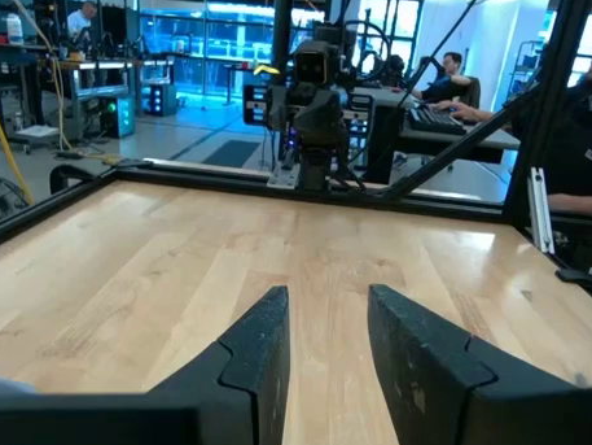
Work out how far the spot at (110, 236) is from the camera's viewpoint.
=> It's about 548 mm away.
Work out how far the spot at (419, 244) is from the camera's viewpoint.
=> It's about 618 mm away.
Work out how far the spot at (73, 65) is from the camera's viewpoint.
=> It's about 3907 mm away.
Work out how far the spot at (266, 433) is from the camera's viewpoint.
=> It's about 68 mm away.
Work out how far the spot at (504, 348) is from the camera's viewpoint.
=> It's about 399 mm away.
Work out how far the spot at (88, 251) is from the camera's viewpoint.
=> It's about 503 mm away.
